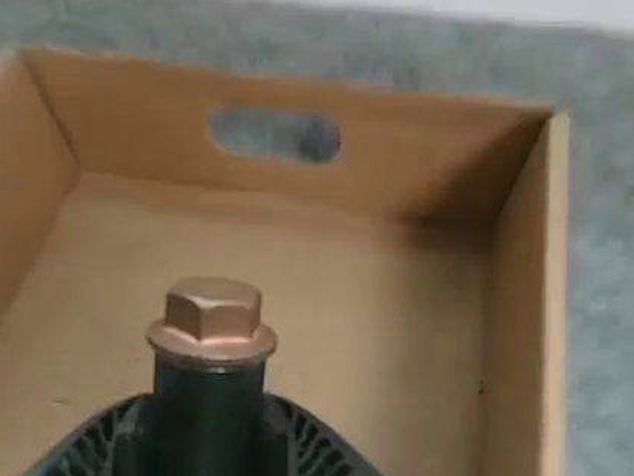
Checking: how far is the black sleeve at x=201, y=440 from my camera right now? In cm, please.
Roughly 11.1 centimeters.
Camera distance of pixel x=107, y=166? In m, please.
Roughly 0.293 meters.
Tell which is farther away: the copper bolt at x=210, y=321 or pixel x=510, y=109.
Pixel x=510, y=109.
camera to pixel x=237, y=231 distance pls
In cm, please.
Roughly 27.8 centimeters.
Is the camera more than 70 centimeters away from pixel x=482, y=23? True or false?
False.
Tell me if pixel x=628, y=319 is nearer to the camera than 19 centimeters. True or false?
False.
